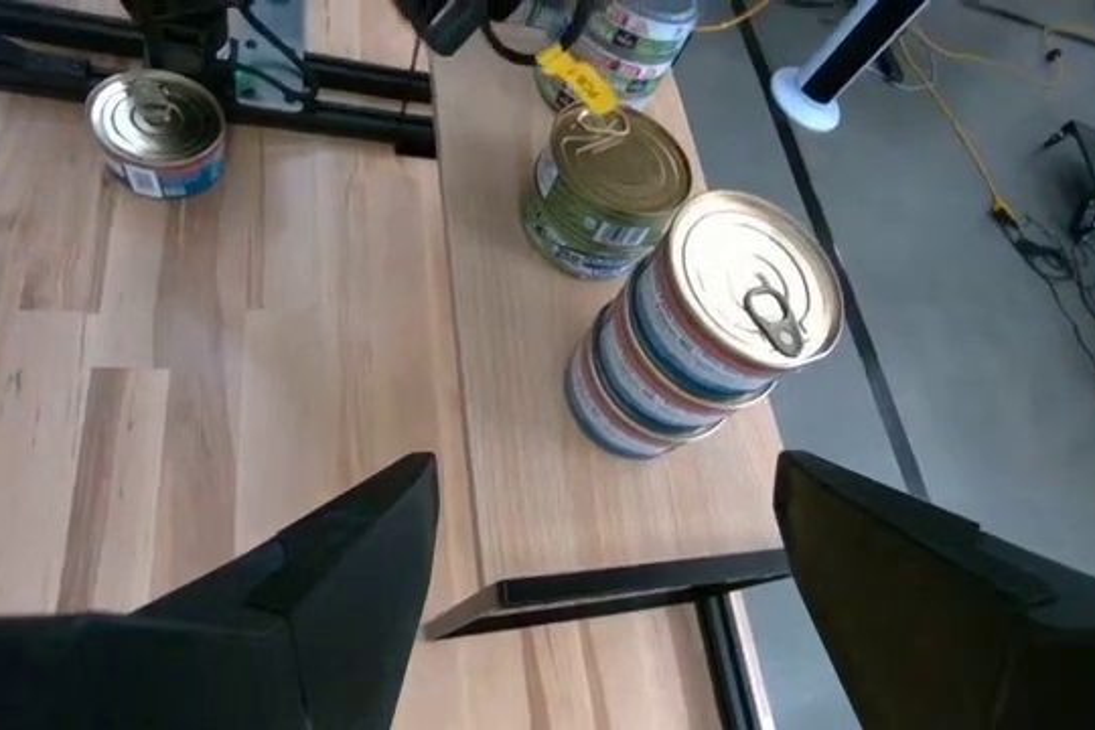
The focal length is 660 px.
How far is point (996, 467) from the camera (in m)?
1.957
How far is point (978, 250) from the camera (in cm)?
242.7
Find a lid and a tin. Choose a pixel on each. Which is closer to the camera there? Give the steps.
Lid: pixel (755, 280), depth ≈ 28.2 cm
Tin: pixel (157, 118), depth ≈ 46.4 cm
Depths: 28.2 < 46.4
Closer to the camera: lid
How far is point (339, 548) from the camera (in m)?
0.071
